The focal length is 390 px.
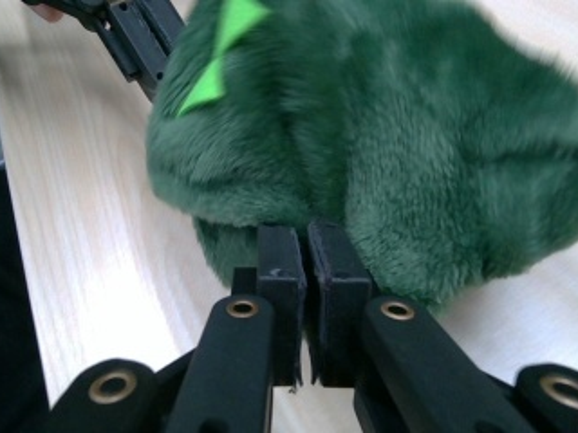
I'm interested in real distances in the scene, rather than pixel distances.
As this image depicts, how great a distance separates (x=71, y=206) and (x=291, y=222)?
0.152m

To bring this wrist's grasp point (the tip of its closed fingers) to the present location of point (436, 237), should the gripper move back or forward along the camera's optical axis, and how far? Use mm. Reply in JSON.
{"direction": "back", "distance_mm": 18}

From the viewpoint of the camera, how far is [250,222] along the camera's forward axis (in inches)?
3.90

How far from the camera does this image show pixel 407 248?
9.5 cm

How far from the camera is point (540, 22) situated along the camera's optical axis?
222 millimetres

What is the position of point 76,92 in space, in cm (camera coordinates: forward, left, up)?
(25.0, 14.1, 8.3)

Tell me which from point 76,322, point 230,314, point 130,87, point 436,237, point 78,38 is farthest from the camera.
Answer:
point 78,38

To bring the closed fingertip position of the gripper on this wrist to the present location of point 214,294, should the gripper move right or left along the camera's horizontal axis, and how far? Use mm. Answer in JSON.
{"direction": "left", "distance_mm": 31}

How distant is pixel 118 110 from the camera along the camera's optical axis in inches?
9.18

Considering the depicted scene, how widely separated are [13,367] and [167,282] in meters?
0.163

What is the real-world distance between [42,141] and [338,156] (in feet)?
0.663

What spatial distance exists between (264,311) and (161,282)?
0.370 ft

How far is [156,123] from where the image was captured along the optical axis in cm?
10.4

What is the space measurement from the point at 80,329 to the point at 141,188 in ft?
0.243

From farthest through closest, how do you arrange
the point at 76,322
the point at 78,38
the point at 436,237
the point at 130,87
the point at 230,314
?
the point at 78,38 > the point at 130,87 > the point at 76,322 > the point at 436,237 > the point at 230,314

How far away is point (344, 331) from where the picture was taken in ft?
0.249

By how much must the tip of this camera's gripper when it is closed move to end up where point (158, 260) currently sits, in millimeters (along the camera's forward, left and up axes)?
(62, 59, -14)

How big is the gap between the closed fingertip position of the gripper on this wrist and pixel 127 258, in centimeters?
9.9

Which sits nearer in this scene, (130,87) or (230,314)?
(230,314)

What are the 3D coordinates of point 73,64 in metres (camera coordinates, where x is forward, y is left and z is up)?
(0.269, 0.155, 0.110)

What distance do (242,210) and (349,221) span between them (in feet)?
0.088

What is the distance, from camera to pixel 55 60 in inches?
10.83

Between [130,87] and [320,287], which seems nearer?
[320,287]

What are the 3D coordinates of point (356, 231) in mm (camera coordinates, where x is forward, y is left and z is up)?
(97, -16, -4)

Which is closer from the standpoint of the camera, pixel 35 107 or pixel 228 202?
pixel 228 202

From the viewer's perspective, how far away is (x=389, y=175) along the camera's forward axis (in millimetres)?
118

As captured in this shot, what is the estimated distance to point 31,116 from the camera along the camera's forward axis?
0.801 ft
